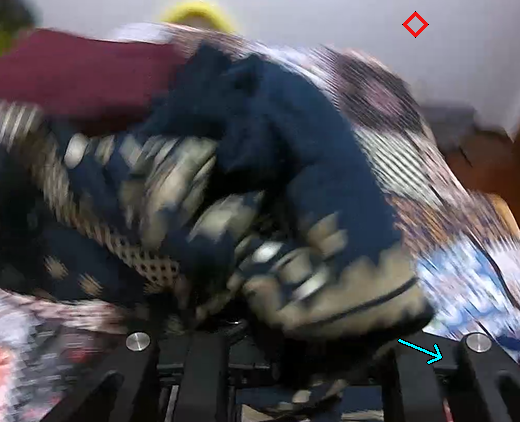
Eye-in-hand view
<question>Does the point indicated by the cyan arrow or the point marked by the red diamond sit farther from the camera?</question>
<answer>the point marked by the red diamond</answer>
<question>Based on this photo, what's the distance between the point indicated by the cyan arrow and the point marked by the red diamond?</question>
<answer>1587 mm</answer>
